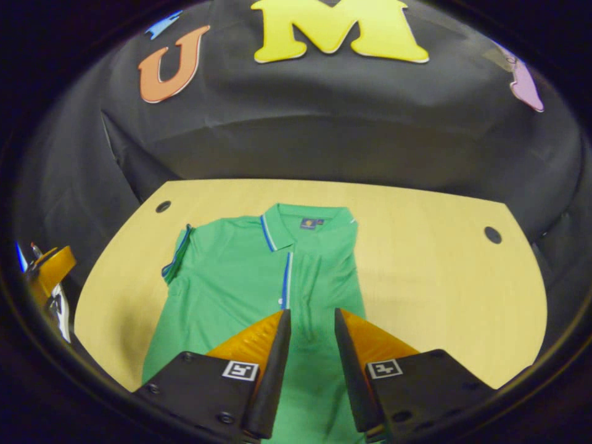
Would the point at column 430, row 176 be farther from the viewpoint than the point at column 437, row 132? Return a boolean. true
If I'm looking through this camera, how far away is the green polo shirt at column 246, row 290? about 278 mm
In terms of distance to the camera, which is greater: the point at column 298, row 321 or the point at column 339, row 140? the point at column 339, row 140
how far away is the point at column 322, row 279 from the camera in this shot about 275 mm
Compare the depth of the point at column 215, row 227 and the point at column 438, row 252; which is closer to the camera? the point at column 438, row 252
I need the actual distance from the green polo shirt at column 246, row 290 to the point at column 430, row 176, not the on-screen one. about 479 mm
